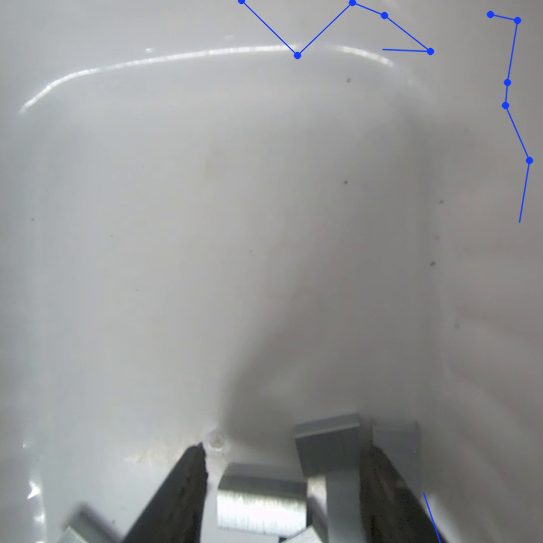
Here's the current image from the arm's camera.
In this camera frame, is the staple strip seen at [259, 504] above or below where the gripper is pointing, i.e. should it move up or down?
down
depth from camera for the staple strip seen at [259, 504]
10.4 centimeters
